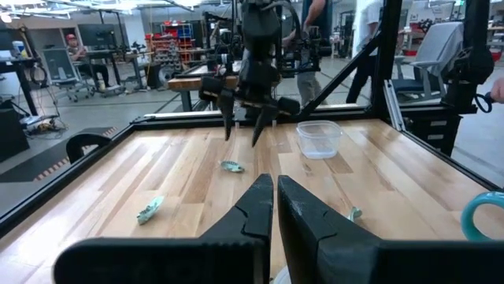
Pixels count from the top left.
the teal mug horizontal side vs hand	Right.
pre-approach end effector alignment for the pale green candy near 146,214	Left: 169 millimeters, down: 167 millimeters.
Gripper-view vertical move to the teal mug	Down.
